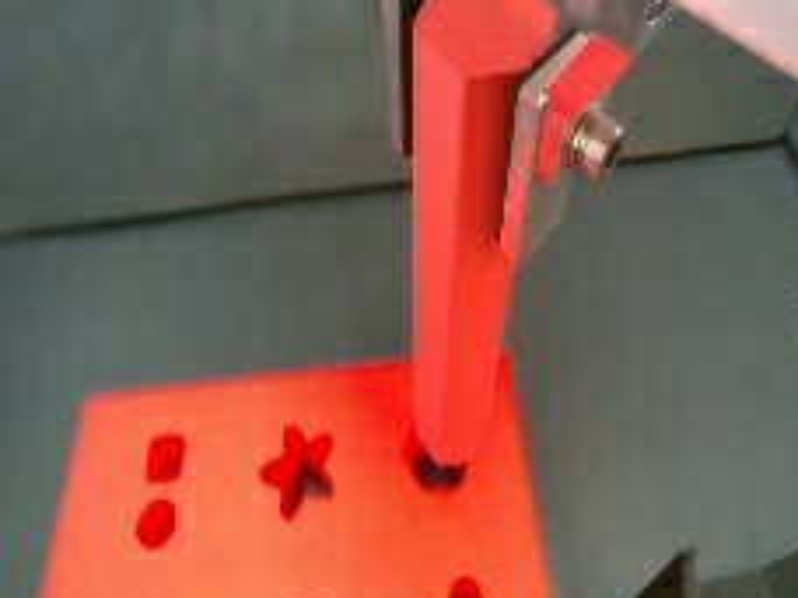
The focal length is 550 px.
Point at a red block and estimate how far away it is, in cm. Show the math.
Location: (306, 505)
Endpoints: (54, 545), (537, 545)
Span in pixels = 537 - 54 = 483 px
Real span: about 22.7 cm
Distance = focal length * real span / span in pixels = 550 * 22.7 / 483 = 25.8 cm
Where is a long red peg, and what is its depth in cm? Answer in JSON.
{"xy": [474, 36], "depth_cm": 11.9}
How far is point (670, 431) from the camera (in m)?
0.342
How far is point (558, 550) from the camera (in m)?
0.307
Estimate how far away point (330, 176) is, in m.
0.416
